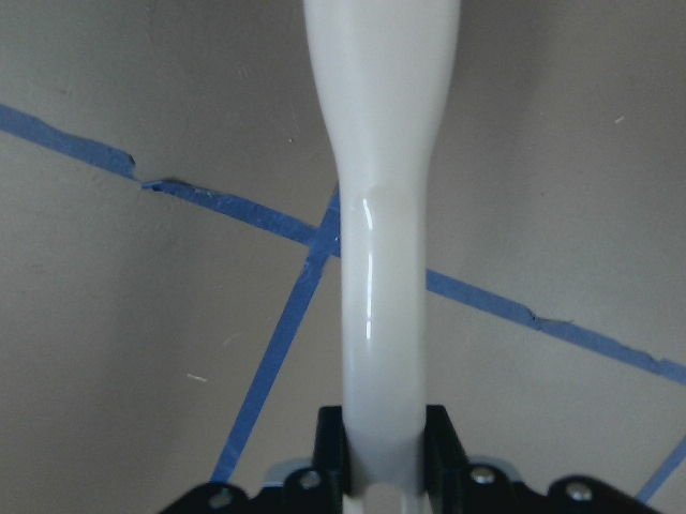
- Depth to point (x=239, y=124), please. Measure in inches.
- Maybe 7.8 inches.
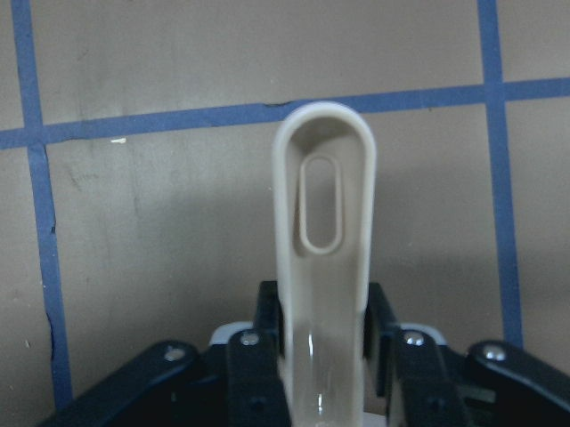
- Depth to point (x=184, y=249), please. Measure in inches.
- Maybe 8.6 inches.
